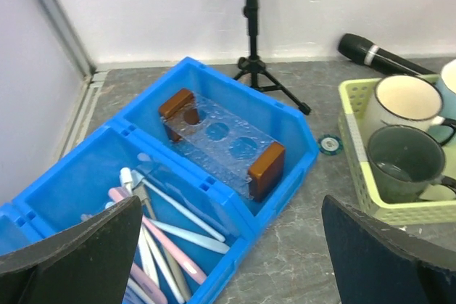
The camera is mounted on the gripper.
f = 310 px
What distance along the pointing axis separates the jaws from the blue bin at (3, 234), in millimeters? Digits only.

85

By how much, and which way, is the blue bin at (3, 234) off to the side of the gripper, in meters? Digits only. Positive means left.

0.264

